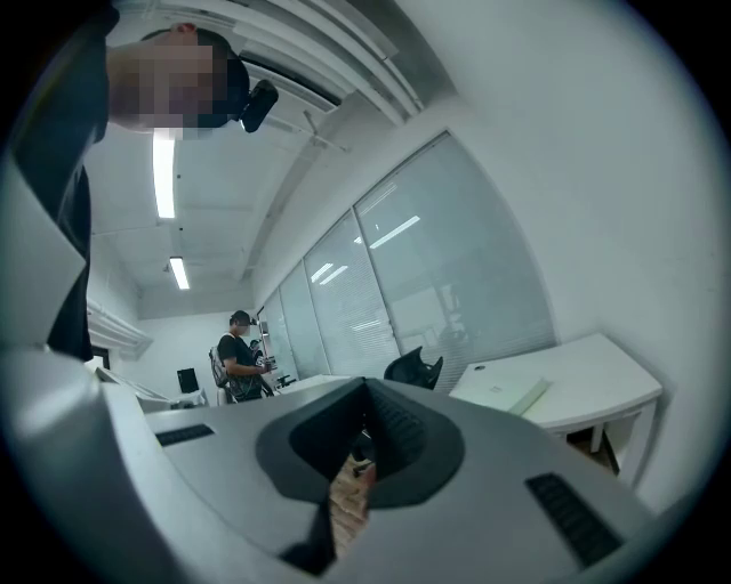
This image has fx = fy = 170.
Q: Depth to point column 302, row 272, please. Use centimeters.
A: About 226.1cm.
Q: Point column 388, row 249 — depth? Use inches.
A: It's 53.1in away.
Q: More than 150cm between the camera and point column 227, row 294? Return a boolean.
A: true
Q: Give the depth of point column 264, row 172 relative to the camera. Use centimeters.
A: It's about 191.5cm away.
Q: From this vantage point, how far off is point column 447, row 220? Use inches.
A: About 40.6in.
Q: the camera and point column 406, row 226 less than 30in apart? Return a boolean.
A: false
